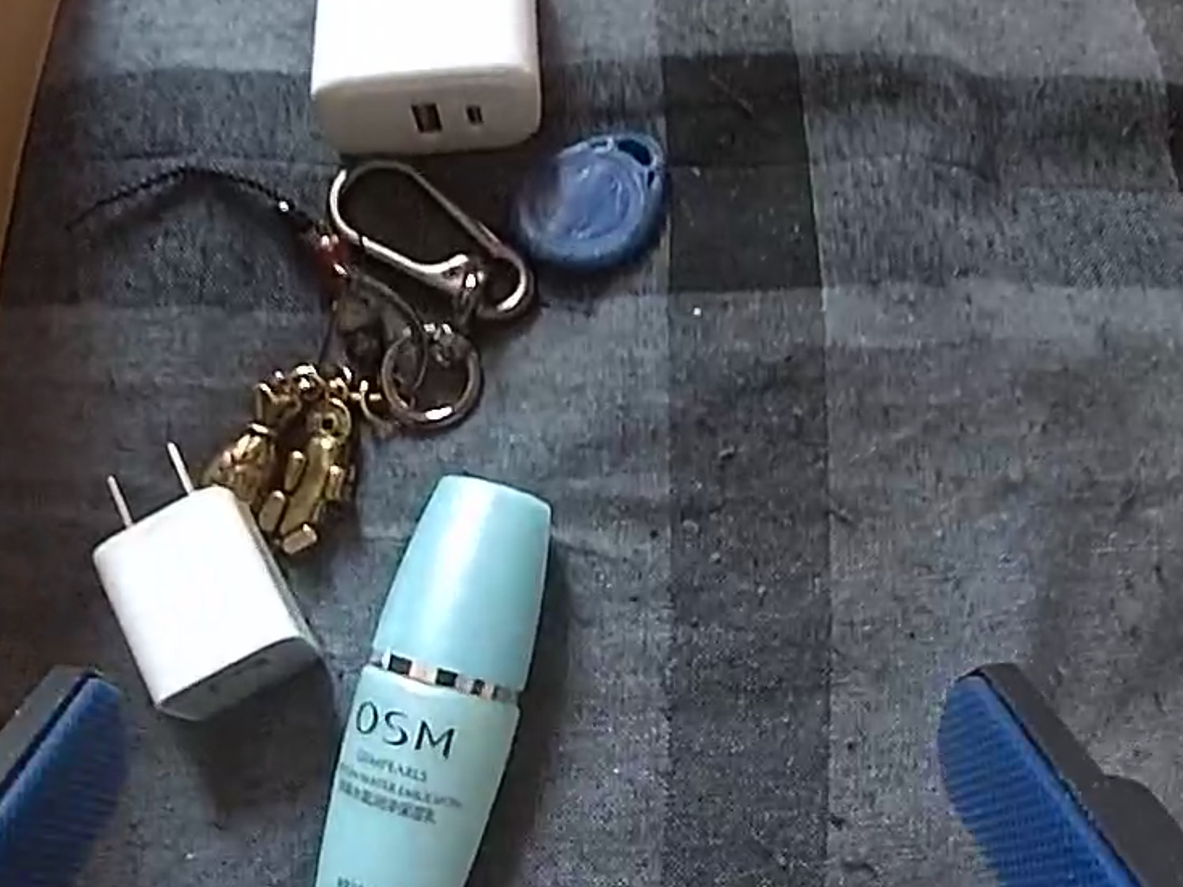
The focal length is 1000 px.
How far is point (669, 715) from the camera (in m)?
0.158
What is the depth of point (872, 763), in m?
0.153
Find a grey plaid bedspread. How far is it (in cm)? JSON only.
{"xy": [1154, 284], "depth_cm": 17.1}
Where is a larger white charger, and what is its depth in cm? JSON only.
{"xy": [429, 29], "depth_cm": 17.2}
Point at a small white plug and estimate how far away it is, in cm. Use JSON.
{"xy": [197, 591], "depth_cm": 14.9}
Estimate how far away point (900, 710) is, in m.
0.155
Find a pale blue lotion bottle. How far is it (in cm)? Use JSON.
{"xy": [429, 729], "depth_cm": 14.2}
